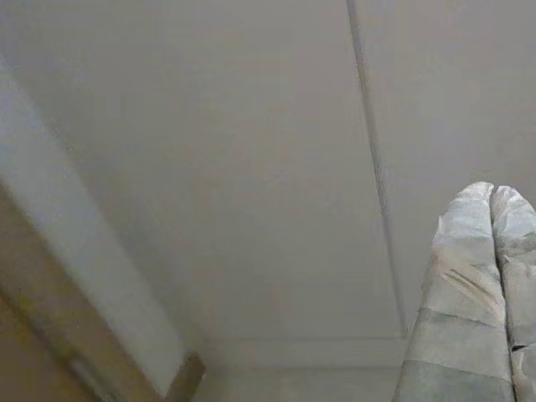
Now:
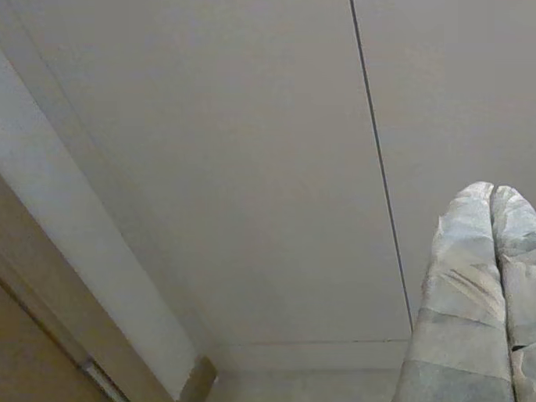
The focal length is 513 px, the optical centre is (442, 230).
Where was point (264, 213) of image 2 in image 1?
[255, 209]
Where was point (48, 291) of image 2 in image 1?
[33, 285]
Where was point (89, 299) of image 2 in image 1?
[76, 294]
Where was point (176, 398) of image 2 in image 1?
[163, 394]
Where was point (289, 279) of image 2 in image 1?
[280, 276]
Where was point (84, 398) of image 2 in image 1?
[69, 394]
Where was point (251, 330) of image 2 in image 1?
[241, 327]
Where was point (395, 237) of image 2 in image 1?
[388, 235]
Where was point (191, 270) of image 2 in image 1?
[181, 265]
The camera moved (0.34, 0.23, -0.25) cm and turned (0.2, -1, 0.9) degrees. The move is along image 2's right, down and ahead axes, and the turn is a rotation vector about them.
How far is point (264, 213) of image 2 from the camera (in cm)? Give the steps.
Match in image 1: (255, 209)
Lens distortion: small
Corrected for the turn = (255, 209) rotated by (-0.2, 1, -0.9) degrees = (265, 214)
Parallax in x = 265 − 264 = 1 px, too small to triangulate
Depth ≈ 100.8 cm
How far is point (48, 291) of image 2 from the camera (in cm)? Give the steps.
Match in image 1: (33, 285)
Lens distortion: small
Corrected for the turn = (33, 285) rotated by (-0.2, 1, -0.9) degrees = (48, 292)
Parallax in y = 292 − 291 = 1 px, too small to triangulate
Depth ≈ 89.1 cm
